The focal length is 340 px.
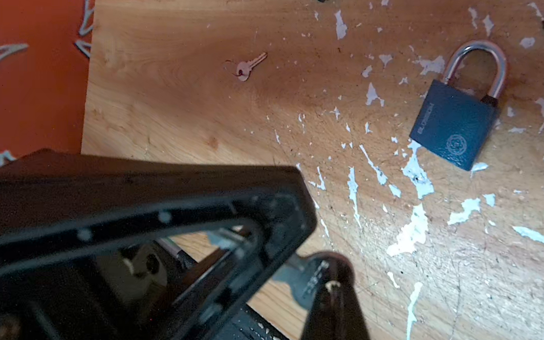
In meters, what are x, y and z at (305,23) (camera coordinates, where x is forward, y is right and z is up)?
(0.254, 0.026, 0.106)

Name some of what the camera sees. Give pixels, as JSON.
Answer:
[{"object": "key", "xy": [303, 278]}]

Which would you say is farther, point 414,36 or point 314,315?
point 414,36

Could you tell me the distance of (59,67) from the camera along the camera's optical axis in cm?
61.3

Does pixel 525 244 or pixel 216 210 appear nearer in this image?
pixel 216 210

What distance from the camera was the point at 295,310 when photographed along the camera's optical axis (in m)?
0.289

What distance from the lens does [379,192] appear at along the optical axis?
0.726 ft

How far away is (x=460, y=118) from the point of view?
6.46 inches

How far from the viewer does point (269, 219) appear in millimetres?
88

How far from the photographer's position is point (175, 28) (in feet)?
1.285

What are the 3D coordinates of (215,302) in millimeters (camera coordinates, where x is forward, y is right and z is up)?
(95, -13, -30)

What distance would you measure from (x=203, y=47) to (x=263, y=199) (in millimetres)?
303

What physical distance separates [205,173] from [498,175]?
0.154 m

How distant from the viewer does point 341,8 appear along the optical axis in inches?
8.95

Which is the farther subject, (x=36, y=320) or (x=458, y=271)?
(x=458, y=271)

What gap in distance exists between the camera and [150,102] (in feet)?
1.462

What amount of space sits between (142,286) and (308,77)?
0.181 m

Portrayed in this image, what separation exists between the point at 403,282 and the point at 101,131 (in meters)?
0.490
